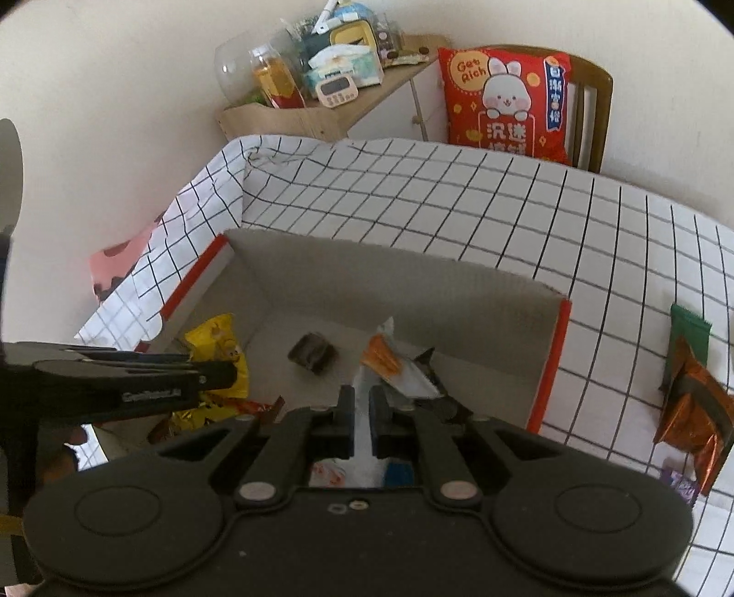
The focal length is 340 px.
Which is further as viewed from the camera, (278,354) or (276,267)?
(278,354)

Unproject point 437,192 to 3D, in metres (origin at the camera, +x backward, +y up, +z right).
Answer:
(-0.389, 0.146, 0.093)

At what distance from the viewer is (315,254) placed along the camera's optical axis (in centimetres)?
24.7

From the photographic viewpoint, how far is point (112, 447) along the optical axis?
0.650ft

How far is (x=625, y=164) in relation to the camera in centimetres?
71.6

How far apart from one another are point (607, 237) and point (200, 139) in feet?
2.543

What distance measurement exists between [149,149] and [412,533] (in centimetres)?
76.9

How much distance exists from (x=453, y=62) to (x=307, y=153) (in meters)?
0.523

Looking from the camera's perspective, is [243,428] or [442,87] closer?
[243,428]

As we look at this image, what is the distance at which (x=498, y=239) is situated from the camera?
323mm

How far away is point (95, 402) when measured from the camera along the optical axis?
4.17 inches

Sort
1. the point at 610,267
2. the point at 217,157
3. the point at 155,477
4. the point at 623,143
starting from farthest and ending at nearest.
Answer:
the point at 623,143 > the point at 217,157 > the point at 610,267 > the point at 155,477

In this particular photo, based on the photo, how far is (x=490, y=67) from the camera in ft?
2.130

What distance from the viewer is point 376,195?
0.420 m

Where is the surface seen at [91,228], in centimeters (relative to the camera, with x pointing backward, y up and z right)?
(-50.3, 16.6, -53.2)

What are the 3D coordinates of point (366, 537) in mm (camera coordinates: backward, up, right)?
(-46, -35, 1)

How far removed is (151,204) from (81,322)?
0.292 metres

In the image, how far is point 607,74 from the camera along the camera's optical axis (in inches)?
19.89

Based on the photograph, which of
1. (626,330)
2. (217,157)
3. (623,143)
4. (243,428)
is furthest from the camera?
(623,143)

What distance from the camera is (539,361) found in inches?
8.26

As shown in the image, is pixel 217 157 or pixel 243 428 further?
pixel 217 157

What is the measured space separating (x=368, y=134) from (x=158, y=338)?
52.4 cm

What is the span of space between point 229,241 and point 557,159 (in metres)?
0.877
